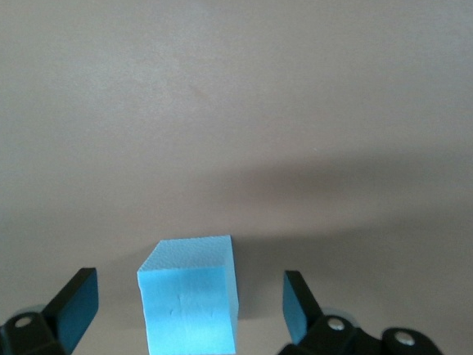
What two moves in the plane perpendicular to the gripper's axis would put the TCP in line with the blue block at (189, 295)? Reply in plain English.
Correction is 0 centimetres to the left and 3 centimetres down.
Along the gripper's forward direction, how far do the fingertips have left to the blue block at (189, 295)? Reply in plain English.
3 centimetres.
